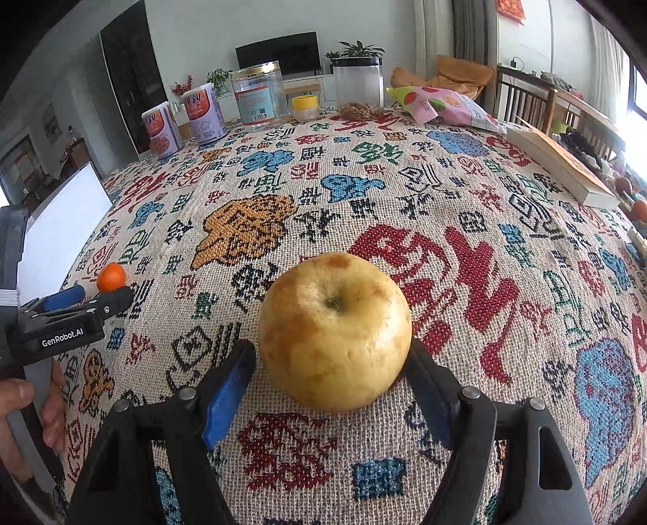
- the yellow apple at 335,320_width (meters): 0.060
